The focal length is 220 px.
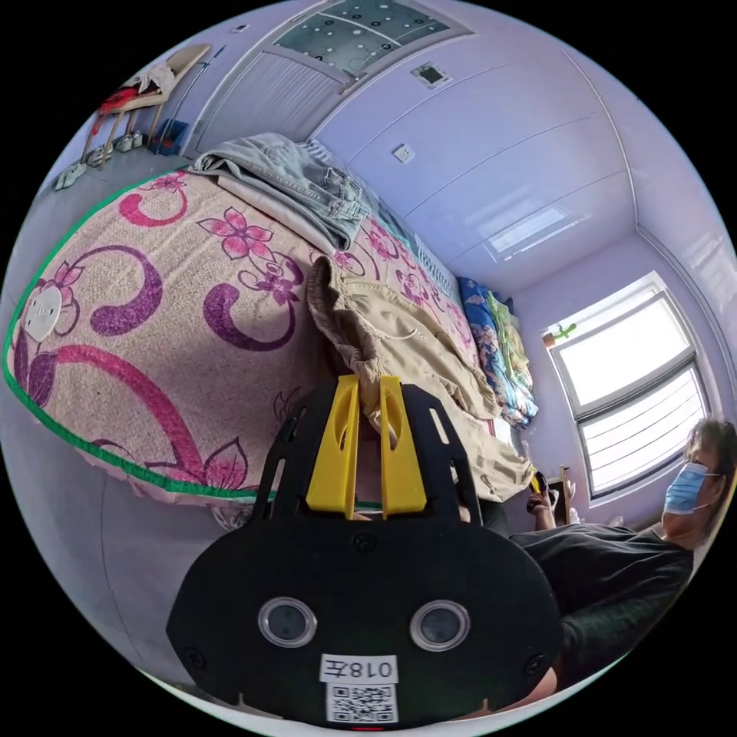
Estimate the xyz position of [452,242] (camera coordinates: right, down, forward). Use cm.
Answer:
(69.5, -113.4, 156.3)

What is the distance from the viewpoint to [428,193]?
1.226m

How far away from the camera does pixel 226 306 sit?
0.779 feet

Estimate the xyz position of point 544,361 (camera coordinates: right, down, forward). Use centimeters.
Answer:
(154.6, -12.7, 155.6)

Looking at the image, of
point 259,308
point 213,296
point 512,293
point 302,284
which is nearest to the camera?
point 213,296

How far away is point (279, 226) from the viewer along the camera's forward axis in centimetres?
39.1

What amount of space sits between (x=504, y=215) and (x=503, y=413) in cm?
157.6

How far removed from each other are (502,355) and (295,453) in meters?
1.572

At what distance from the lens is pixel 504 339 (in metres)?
1.404

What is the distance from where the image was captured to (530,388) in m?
1.460

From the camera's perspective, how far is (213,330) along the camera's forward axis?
215mm

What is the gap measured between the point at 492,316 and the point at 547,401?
0.863m

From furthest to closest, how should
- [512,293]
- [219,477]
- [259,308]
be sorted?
[512,293], [259,308], [219,477]

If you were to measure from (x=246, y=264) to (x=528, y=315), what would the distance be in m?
2.347

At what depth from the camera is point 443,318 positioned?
1.012 metres

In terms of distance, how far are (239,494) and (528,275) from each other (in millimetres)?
2601

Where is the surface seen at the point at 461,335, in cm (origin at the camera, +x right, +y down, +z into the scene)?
(52.4, -23.3, 117.2)

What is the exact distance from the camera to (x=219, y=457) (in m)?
0.186

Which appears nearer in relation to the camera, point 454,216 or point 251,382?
point 251,382

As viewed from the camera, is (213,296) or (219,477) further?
(213,296)

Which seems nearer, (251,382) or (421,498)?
(421,498)

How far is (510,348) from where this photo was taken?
1388 mm

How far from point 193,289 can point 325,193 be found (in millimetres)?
355
